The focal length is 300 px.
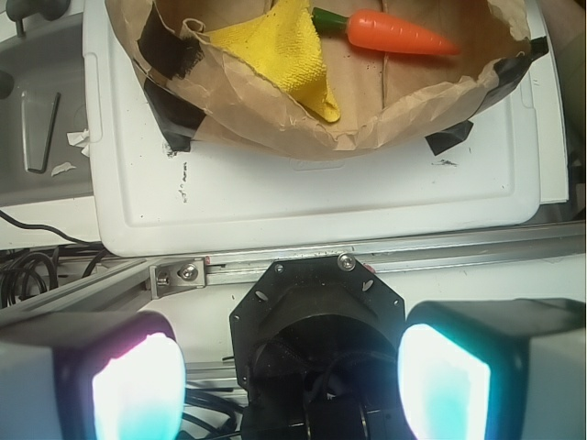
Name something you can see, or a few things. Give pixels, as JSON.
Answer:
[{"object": "metal rail", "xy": [368, 257]}, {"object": "yellow cloth", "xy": [280, 50]}, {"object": "black mount", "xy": [316, 316]}, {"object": "white tray", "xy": [322, 197]}, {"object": "paper bag", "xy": [276, 110]}]

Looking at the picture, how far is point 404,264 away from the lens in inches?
11.28

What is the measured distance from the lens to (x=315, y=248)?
288 millimetres

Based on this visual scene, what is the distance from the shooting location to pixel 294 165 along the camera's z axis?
0.288 metres
